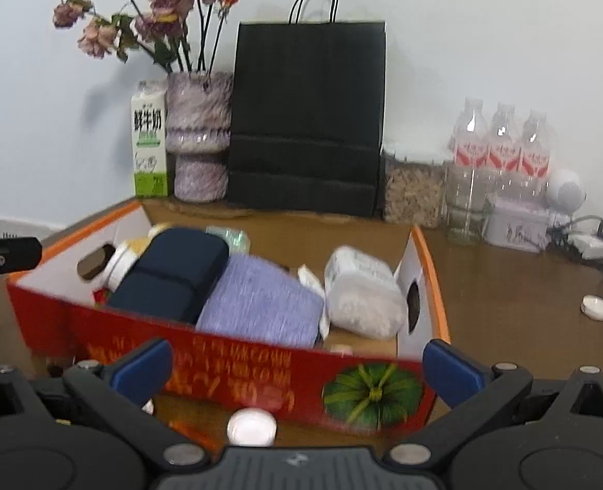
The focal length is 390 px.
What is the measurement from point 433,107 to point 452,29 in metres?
0.154

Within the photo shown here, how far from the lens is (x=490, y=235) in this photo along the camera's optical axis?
1.843 ft

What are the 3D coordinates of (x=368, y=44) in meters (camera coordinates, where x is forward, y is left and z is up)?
(0.524, -0.102, 0.304)

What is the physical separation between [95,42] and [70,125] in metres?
0.426

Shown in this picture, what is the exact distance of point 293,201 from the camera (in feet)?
2.108

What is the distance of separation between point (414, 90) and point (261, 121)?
280 millimetres

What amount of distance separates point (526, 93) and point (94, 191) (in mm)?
1012

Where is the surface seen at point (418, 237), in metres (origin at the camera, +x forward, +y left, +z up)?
(0.363, -0.113, 0.007)

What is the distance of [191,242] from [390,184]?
378 millimetres

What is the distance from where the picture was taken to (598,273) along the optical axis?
467 millimetres

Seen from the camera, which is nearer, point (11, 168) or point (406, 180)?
point (406, 180)

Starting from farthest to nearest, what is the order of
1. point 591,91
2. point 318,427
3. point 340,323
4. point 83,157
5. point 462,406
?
point 83,157, point 591,91, point 340,323, point 318,427, point 462,406

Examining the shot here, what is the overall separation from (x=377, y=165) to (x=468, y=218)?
16.5 centimetres

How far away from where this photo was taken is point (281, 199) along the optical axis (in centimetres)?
64.8

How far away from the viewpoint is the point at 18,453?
0.044 metres

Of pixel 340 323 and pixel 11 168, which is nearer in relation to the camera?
pixel 340 323

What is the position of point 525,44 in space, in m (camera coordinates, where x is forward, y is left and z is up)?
(0.543, -0.406, 0.365)

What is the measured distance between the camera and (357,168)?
59.9 cm

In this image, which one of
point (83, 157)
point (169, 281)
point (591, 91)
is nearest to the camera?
point (169, 281)

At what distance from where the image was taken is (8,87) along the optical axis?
0.865m

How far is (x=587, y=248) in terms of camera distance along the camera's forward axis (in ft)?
1.697

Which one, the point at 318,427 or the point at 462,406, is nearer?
the point at 462,406

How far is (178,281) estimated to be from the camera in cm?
28.6
